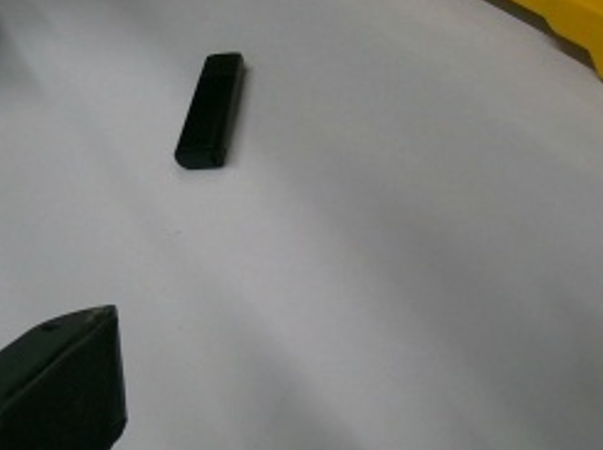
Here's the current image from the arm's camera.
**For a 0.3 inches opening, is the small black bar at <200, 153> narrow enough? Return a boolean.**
False

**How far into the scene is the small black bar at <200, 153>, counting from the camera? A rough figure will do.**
8 inches

